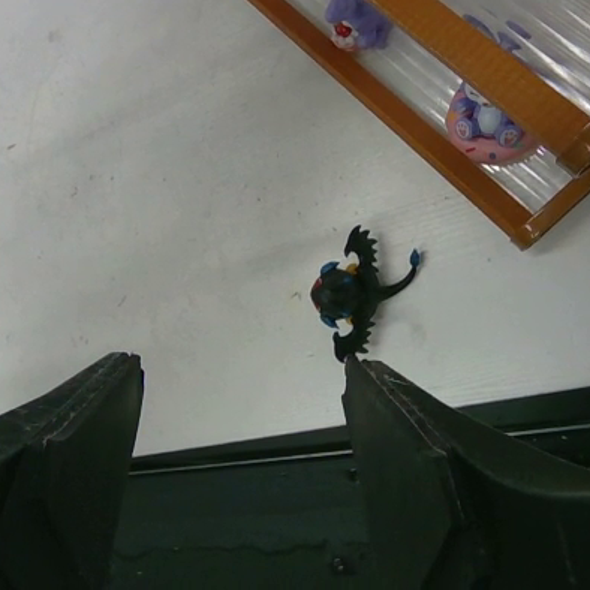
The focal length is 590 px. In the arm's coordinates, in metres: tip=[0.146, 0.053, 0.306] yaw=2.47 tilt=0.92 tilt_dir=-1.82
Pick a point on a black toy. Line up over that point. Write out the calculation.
Black toy: pixel (349, 294)
Where the gripper would land: (439, 232)
Offset right in the image ≈ -0.052 m
Offset up in the image ≈ -0.042 m
Image right, in the arm's axes = (cos(yaw), sin(yaw)) = (cos(2.47), sin(2.47)) = (-0.783, 0.622)
Image up, in the arm's axes = (-sin(yaw), cos(yaw)) = (-0.622, -0.783)
Move = offset right · image right + offset up · image up = -0.052 · (-0.783, 0.622) + (-0.042) · (-0.622, -0.783) = (0.067, 0.001) m
New position = tip + move = (0.146, 0.053) + (0.067, 0.001) = (0.213, 0.054) m
Length of the move = √(0.067² + 0.001²) = 0.067 m
Lined up already (within 0.02 m)? 0.067 ≥ 0.02, so no
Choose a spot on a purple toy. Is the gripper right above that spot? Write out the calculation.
Purple toy: pixel (361, 27)
Where the gripper would land: (439, 232)
Offset right in the image ≈ -0.053 m
Offset up in the image ≈ 0.147 m
Image right, in the arm's axes = (cos(yaw), sin(yaw)) = (cos(2.47), sin(2.47)) = (-0.783, 0.622)
Image up, in the arm's axes = (-sin(yaw), cos(yaw)) = (-0.622, -0.783)
Move = offset right · image right + offset up · image up = -0.053 · (-0.783, 0.622) + 0.147 · (-0.622, -0.783) = (-0.050, -0.148) m
New position = tip + move = (0.146, 0.053) + (-0.050, -0.148) = (0.096, -0.095) m
Length of the move = √((-0.050)² + (-0.148)²) = 0.156 m
Lined up (within 0.02 m)? 0.156 ≥ 0.02, so no
